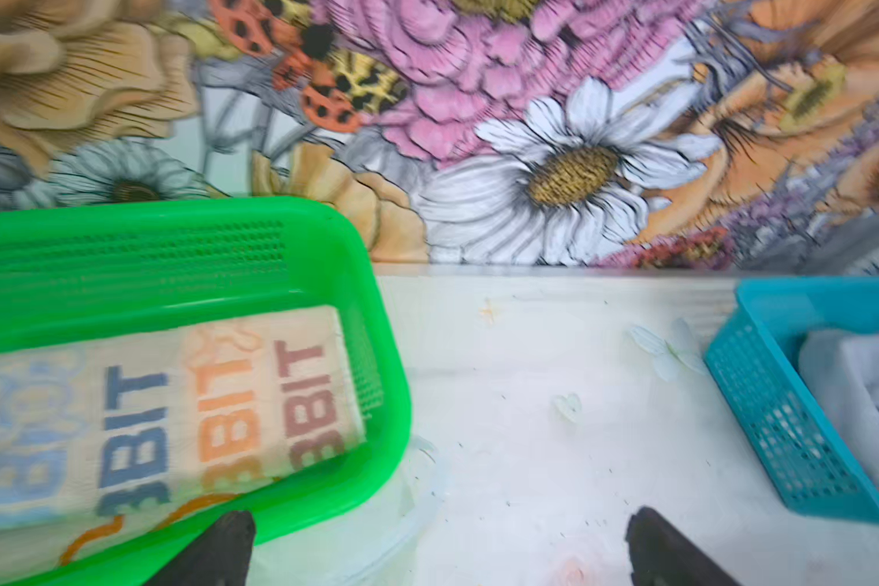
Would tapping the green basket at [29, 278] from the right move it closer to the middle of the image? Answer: no
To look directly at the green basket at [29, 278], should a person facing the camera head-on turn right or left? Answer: right
